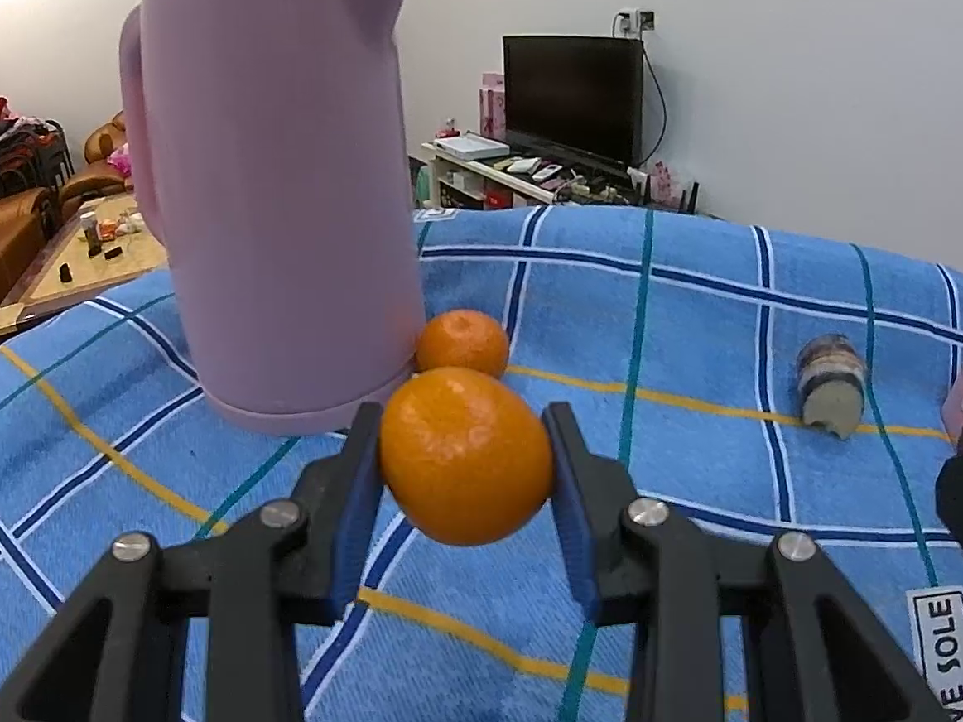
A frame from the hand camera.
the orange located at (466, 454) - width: 3.3 cm
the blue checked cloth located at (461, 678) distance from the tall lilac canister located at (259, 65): 22.4 cm
